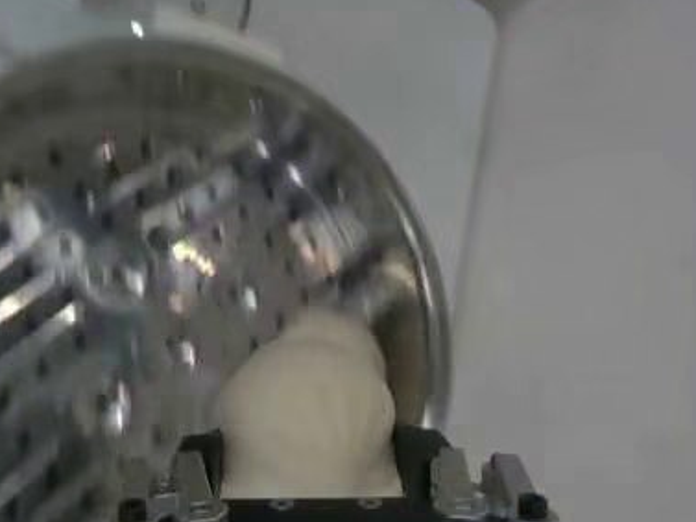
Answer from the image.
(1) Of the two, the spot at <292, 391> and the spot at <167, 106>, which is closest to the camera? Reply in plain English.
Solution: The spot at <292, 391> is closer to the camera.
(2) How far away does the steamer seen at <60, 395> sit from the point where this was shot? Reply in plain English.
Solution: Roughly 0.311 m from the viewpoint.
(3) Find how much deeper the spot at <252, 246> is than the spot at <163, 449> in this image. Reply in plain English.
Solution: By about 0.057 m.
